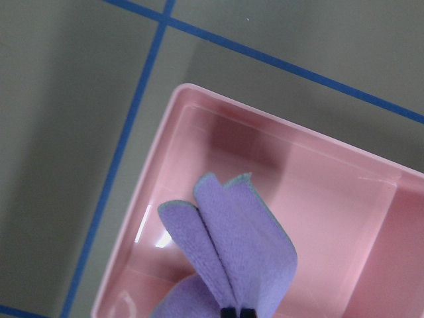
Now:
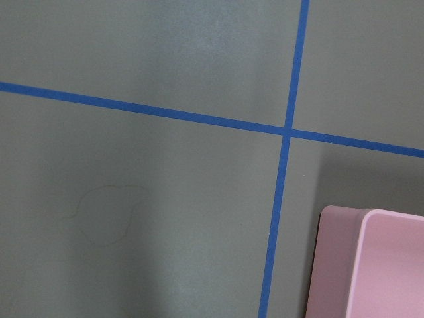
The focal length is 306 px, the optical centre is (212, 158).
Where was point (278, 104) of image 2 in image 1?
out of view
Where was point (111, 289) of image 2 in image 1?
out of view
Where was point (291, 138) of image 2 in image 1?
[167, 26]
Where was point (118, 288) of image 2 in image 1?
out of view
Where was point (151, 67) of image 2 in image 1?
out of view
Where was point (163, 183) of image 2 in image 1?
[25, 45]
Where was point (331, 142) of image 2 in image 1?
[205, 39]
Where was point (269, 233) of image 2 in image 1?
[126, 117]
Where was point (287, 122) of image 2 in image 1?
[167, 8]
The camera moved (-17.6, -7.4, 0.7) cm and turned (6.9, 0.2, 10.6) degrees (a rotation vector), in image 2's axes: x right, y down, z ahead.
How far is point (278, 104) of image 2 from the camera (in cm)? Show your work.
In image 1: out of view, so can't triangulate
Depth by eye ≈ 36.8 cm
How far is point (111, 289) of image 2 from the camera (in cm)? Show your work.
In image 1: out of view, so can't triangulate
Depth by eye ≈ 34.5 cm
